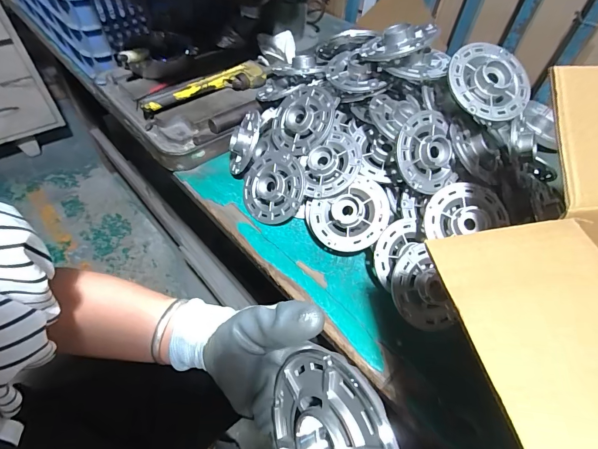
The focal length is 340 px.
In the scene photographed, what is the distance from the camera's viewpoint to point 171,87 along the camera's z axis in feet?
2.07

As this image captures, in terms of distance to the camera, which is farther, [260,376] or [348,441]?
[260,376]

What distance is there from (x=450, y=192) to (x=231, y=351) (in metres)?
0.35

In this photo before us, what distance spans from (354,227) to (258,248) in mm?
147

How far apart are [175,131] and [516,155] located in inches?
21.13

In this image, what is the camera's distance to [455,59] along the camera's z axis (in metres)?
0.44

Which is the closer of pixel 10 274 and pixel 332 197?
pixel 10 274

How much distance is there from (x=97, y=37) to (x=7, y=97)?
0.97 metres

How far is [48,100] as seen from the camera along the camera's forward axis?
4.666 ft

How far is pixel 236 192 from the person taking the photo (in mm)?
578

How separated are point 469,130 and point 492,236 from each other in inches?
10.17

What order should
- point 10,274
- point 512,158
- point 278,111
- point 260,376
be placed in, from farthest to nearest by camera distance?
point 278,111 → point 512,158 → point 260,376 → point 10,274

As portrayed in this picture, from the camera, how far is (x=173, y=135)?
1.955 feet

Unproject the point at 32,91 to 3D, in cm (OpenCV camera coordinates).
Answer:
(-105.7, -52.7, 135.9)

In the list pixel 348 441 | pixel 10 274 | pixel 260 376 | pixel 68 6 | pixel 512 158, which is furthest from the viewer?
pixel 68 6

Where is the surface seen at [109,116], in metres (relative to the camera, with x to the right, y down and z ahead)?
(-0.762, -0.435, 1.374)

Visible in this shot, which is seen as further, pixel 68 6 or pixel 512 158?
pixel 68 6

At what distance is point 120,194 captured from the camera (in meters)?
1.47

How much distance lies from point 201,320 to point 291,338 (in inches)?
4.40

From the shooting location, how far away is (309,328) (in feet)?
0.69

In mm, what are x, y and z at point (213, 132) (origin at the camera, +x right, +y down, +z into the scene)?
(-152, -163, 607)

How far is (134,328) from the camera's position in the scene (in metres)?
0.30

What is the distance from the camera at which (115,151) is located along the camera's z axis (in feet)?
4.29
